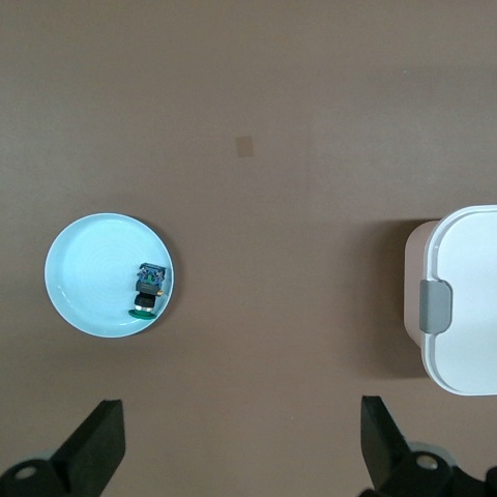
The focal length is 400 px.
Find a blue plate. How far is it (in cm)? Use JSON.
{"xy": [95, 258], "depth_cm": 59.9}
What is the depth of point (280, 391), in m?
0.641
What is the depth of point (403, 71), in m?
0.599
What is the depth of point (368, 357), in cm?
64.4
